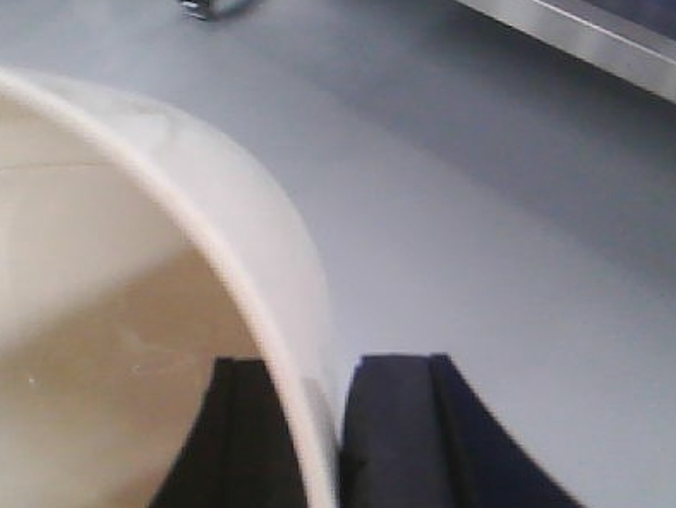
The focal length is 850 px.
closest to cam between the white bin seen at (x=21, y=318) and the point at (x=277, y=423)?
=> the point at (x=277, y=423)
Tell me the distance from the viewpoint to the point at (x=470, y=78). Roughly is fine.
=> 155 centimetres
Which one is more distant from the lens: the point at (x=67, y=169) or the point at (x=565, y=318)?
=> the point at (x=565, y=318)
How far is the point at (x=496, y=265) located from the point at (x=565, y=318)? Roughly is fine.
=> 13 centimetres
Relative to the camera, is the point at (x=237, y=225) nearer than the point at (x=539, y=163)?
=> yes
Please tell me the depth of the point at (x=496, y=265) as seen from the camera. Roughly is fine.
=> 131 centimetres
